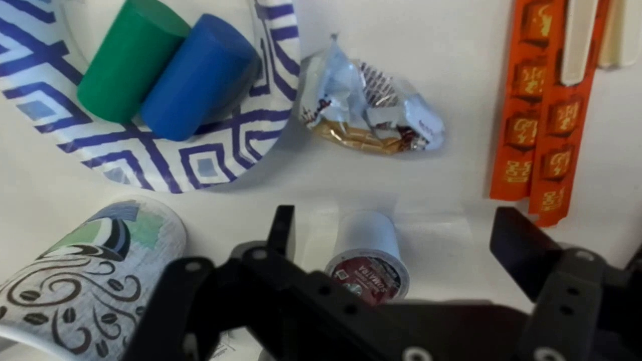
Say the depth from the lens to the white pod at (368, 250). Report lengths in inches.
Its depth is about 7.8 inches.

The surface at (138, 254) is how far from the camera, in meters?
I'd say 0.213 meters.

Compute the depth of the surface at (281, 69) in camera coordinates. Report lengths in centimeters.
The surface at (281, 69) sits about 15.9 centimeters away.

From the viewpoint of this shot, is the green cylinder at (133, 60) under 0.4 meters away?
yes

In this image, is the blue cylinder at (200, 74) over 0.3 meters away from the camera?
no

